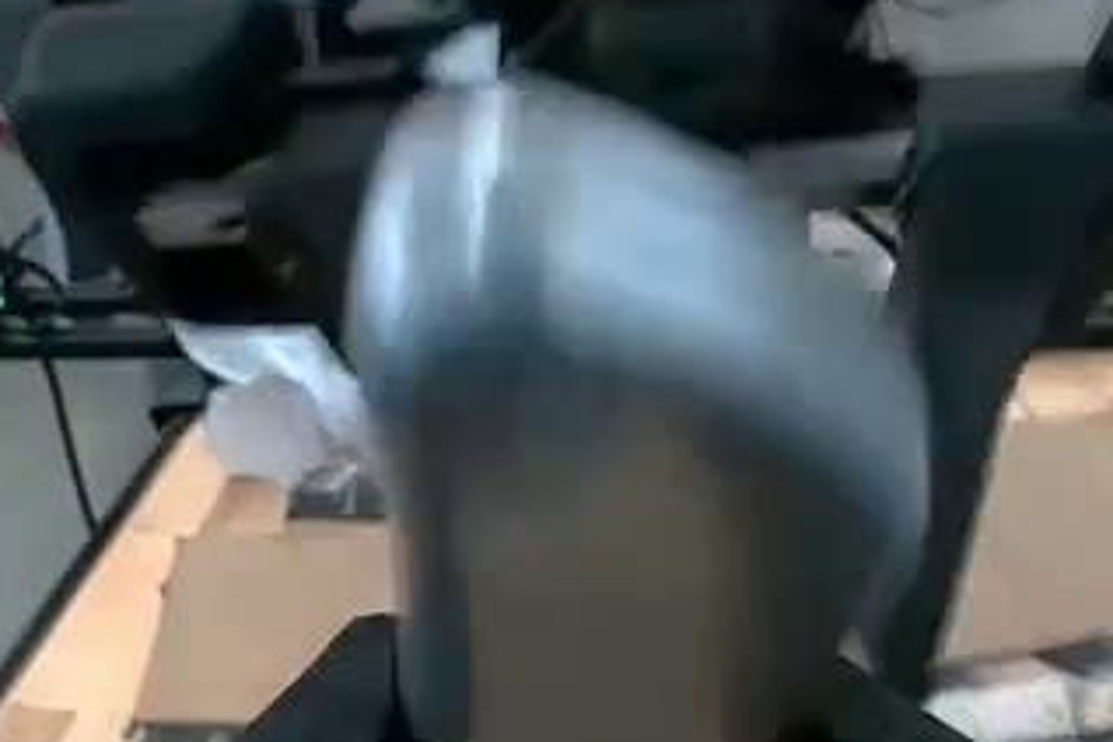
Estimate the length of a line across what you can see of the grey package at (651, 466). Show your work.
Actual span ≈ 3.1 cm
Edge pixels: (386, 502), (924, 431)
Span in pixels = √((924 − 386)² + (502 − 431)²) = 543 px
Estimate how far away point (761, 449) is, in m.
0.06
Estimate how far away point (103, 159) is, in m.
0.16
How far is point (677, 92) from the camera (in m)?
0.16
